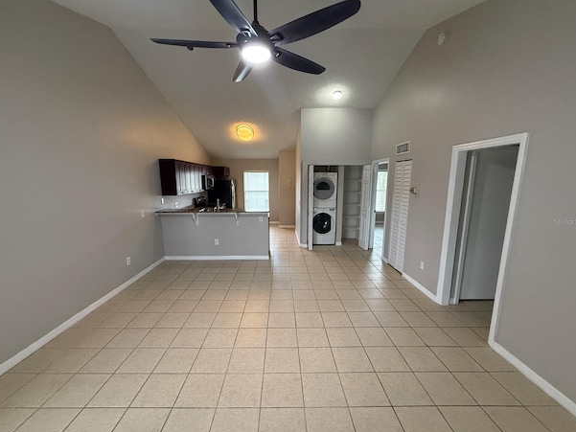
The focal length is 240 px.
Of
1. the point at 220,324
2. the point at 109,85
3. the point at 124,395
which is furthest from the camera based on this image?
the point at 109,85

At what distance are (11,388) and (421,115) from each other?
5.01 meters

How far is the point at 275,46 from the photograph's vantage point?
1.97 m

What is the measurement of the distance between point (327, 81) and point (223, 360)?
169 inches

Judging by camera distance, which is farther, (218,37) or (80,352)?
(218,37)

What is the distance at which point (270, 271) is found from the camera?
4.05 m

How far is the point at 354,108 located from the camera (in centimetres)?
498

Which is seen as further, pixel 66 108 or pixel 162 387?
pixel 66 108

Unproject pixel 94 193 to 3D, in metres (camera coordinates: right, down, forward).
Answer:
(-2.31, -0.27, 2.79)

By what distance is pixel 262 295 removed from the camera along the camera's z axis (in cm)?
321

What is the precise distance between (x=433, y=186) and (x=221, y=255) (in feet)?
12.2

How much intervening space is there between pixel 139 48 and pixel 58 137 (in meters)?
1.92

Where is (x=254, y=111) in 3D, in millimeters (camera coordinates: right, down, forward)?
(-714, -2178, 5018)

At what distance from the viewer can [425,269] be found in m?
3.29

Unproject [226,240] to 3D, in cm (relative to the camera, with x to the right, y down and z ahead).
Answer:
(-120, 50, 459)

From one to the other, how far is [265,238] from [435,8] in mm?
3875

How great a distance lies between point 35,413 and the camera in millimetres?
1542

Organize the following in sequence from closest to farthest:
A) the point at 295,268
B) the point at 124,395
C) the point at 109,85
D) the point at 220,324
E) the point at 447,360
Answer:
the point at 124,395 < the point at 447,360 < the point at 220,324 < the point at 109,85 < the point at 295,268

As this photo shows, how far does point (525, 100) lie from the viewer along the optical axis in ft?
6.39

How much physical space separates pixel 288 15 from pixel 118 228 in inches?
136

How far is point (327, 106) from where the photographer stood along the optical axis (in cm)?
492

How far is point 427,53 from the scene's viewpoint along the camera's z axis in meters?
3.15

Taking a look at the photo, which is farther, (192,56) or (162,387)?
(192,56)
